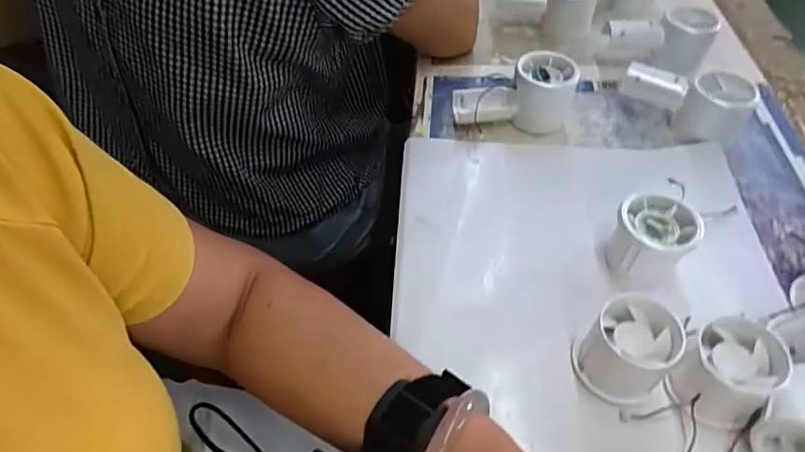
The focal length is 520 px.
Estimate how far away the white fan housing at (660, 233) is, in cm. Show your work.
Opposite edges: (611, 236), (703, 236)
Real size ≈ 7.0 cm
Size in the image = 703 - 611 = 92 px
Depth = focal length · real size / size in the image = 520 · 7.0 / 92 = 39.6 cm
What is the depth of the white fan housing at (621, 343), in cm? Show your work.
Opposite edges: (665, 306), (590, 392)
Real size ≈ 7.4 cm
Size in the image = √((665 - 590)² + (392 - 306)²) = 114 px
Depth = focal length · real size / size in the image = 520 · 7.4 / 114 = 33.8 cm
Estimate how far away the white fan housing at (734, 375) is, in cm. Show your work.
Opposite edges: (697, 416), (779, 338)
Real size ≈ 7.1 cm
Size in the image = √((779 - 697)² + (416 - 338)²) = 113 px
Depth = focal length · real size / size in the image = 520 · 7.1 / 113 = 32.7 cm
